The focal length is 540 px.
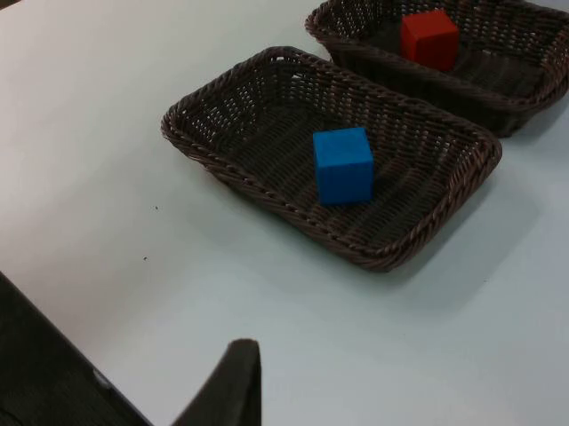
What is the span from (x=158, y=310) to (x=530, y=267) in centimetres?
31.9

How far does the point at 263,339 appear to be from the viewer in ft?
1.434

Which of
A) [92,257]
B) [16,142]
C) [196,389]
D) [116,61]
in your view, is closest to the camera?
[196,389]

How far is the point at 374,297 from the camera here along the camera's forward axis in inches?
17.97

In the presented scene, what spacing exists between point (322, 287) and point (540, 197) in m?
0.231

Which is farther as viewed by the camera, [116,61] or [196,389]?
[116,61]

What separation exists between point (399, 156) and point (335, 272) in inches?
6.00

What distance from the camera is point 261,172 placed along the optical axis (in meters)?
0.550

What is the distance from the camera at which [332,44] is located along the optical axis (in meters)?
0.609

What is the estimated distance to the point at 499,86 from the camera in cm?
61.1

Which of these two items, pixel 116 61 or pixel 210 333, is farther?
pixel 116 61

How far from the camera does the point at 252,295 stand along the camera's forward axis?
466 mm

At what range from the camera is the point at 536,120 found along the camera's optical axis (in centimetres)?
59.4

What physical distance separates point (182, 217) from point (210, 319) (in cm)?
12.4

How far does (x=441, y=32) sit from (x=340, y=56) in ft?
0.364

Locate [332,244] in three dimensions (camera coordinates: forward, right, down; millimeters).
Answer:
(426, 38, 12)

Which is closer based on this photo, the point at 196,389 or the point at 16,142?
the point at 196,389

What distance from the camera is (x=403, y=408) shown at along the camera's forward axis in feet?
1.289

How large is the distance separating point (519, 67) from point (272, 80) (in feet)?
0.941

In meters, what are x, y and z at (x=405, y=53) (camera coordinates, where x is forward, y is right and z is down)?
(0.636, 0.143, -0.205)

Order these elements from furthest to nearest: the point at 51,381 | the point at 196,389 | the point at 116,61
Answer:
the point at 51,381
the point at 116,61
the point at 196,389

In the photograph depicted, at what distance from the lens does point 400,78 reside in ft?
1.915

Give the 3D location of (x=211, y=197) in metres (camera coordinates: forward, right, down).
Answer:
(0.549, -0.073, -0.032)
